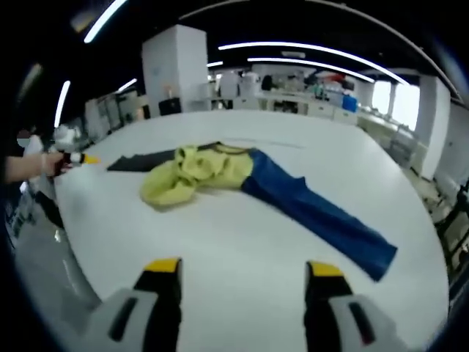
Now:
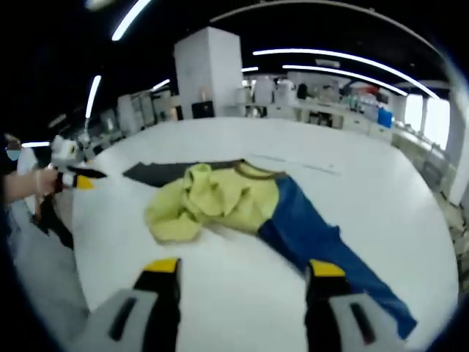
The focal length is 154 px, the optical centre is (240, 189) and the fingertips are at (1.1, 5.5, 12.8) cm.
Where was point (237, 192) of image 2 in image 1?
[220, 162]
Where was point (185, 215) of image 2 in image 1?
[180, 183]
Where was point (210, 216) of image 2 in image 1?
[201, 180]
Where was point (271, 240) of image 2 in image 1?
[252, 191]
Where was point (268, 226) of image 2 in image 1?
[249, 182]
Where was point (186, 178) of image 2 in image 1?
[177, 155]
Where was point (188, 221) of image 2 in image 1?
[183, 187]
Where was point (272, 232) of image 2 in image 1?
[253, 186]
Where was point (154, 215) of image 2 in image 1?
[151, 189]
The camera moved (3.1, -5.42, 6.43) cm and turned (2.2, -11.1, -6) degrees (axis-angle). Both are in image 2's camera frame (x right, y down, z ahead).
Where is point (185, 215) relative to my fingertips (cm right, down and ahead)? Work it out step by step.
Match in image 1: (180, 183)
Lens distortion: too large to triangulate
Estimated depth ≈ 24.7 cm
Right of the camera ≈ -9.5 cm
Down from the camera ≈ 4.4 cm
Offset = (right, down, depth) − fingertips = (-9.5, 4.4, 24.7) − (1.1, 5.5, 12.8) = (-10.6, -1.1, 11.9) cm
Between the fingers? no
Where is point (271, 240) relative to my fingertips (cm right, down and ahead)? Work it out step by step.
Match in image 1: (252, 191)
Lens distortion: too large to triangulate
Estimated depth ≈ 20.8 cm
Right of the camera ≈ 4.4 cm
Down from the camera ≈ 7.4 cm
Offset = (right, down, depth) − fingertips = (4.4, 7.4, 20.8) − (1.1, 5.5, 12.8) = (3.3, 1.9, 8.0) cm
Between the fingers? no
